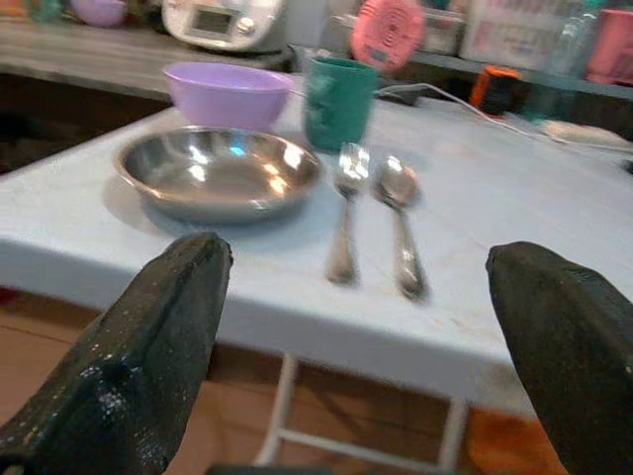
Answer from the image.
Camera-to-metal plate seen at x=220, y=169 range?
The camera is 358mm from the metal plate seen at x=220, y=169.
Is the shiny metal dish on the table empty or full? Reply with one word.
Empty
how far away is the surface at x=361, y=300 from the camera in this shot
It's 240mm away.
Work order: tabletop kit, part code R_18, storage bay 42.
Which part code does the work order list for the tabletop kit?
The part code listed for the tabletop kit is R_18.
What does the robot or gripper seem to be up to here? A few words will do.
Handling or arranging tableware
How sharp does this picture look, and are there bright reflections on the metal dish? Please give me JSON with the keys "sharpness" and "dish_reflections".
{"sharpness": "blurry", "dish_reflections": true}
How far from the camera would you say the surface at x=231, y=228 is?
The camera is 287mm from the surface at x=231, y=228.
